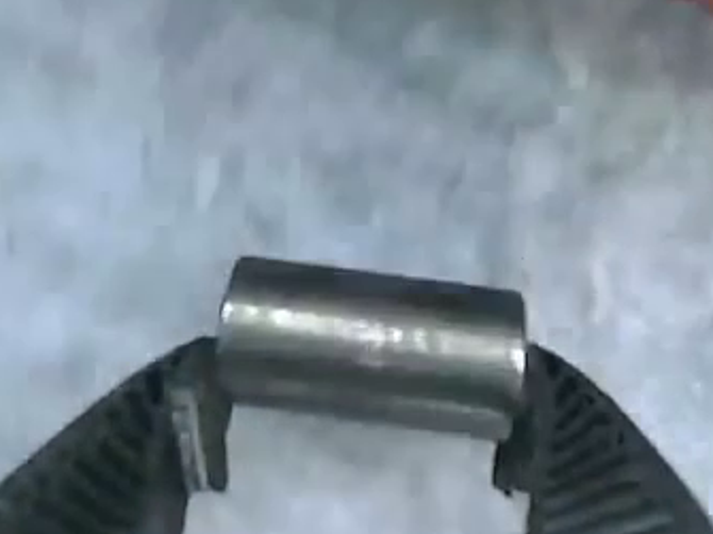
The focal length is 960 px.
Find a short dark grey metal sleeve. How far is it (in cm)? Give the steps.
Location: (313, 339)
Edge pixels: (220, 325), (524, 369)
Apparent span = √((524 − 220)² + (369 − 325)²) = 307 px
Actual span ≈ 3.4 cm
Depth = focal length × actual span / apparent span = 960 × 3.4 / 307 = 10.6 cm
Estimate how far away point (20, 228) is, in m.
0.137
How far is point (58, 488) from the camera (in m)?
0.095
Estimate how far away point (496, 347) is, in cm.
10.8
